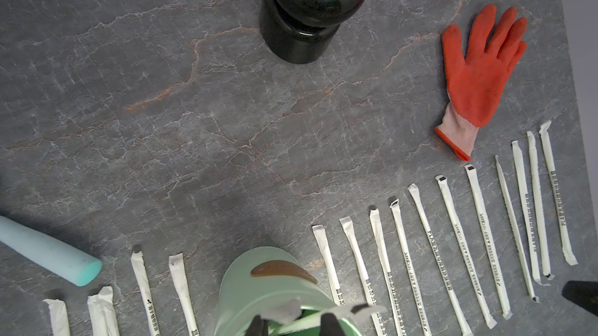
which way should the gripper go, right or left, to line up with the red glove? right
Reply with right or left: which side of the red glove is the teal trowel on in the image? left
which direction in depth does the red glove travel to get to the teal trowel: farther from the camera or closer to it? closer
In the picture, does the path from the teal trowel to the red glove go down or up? up
